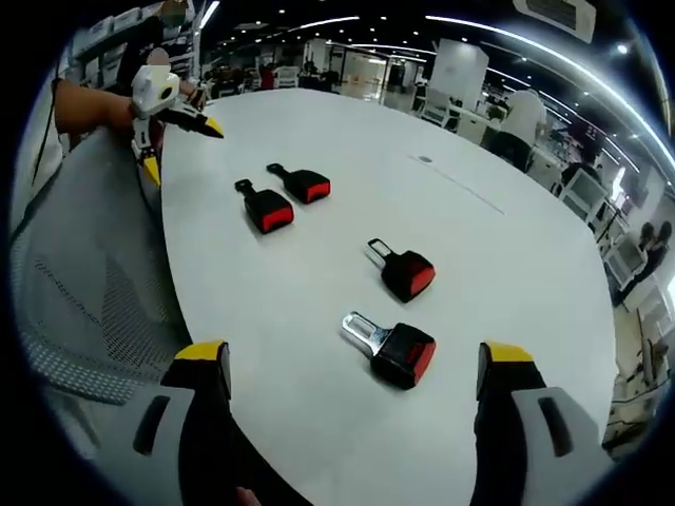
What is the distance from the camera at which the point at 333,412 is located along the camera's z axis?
163mm

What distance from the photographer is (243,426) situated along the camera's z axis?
13.6 centimetres

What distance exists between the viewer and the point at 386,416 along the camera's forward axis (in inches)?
6.47

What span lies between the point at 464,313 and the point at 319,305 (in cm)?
19.3

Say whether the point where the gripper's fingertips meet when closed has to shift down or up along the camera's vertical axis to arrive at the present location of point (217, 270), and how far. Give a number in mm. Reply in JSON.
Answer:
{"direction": "up", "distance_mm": 38}

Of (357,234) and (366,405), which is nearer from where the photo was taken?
(366,405)

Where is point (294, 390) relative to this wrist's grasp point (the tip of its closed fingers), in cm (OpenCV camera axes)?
(-4.9, 6.5, 4.7)

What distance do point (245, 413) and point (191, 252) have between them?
223 mm

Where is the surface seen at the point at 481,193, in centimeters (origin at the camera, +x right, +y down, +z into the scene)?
(41.6, -17.7, 57.0)

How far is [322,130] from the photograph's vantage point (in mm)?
678

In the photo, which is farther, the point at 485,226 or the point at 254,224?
the point at 485,226

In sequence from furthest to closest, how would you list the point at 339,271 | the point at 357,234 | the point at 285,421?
the point at 357,234, the point at 339,271, the point at 285,421

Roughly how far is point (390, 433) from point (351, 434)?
3.7 centimetres

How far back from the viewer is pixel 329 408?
16.5 centimetres

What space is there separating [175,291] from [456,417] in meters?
0.351

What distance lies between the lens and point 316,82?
395.7 cm

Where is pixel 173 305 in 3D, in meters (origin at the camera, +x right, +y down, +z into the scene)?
(-0.202, 0.063, 0.204)

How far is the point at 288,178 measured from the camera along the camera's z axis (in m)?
0.377

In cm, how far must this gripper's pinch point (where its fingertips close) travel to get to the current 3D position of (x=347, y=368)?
8.8

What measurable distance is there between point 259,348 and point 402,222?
11.94 inches

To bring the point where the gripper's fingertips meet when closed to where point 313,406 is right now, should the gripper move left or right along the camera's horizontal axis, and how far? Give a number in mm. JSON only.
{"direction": "left", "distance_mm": 31}

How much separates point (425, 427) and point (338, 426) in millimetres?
86

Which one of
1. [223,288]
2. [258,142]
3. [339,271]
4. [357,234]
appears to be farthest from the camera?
[258,142]

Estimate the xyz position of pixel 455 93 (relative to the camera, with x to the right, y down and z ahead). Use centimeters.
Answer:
(201.0, -286.7, 291.5)

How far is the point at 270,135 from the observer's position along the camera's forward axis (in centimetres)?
60.1

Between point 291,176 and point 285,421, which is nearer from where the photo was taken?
point 285,421

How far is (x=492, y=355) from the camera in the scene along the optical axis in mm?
82
